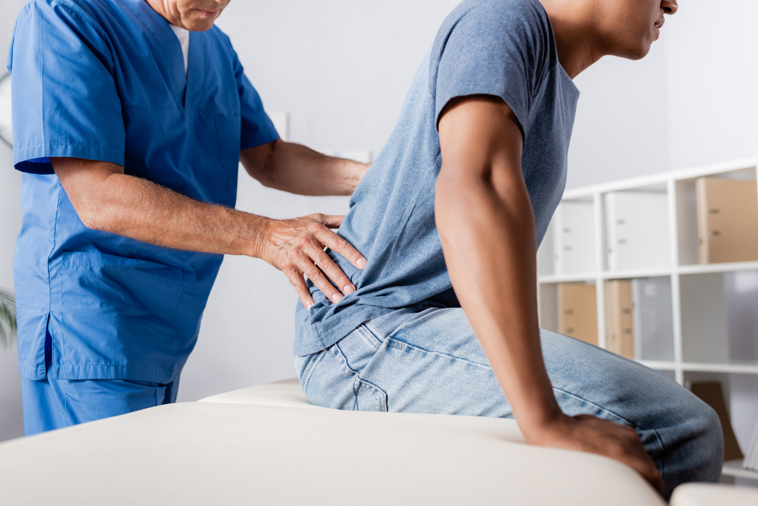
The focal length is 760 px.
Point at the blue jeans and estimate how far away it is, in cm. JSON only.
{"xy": [471, 384], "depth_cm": 98.5}
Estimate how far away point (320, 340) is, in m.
1.110
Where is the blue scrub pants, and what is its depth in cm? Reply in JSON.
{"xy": [86, 400], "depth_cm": 148.1}
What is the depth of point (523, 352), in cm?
84.0
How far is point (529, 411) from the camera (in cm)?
82.8
